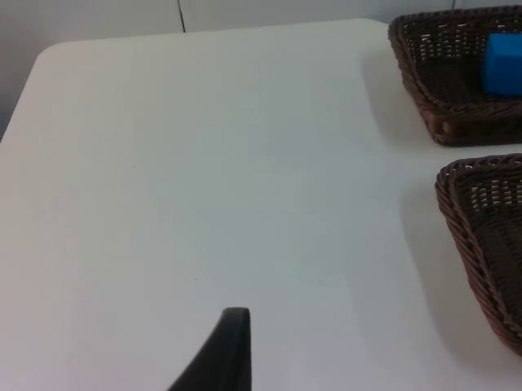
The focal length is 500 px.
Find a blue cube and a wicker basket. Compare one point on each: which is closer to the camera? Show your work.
Blue cube: at (502, 56), depth ≈ 54.7 cm
Wicker basket: at (439, 46), depth ≈ 62.2 cm
Comparison: 54.7 < 62.2
Closer: blue cube
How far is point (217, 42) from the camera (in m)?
0.725
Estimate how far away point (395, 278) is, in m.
0.455
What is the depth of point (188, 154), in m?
0.577
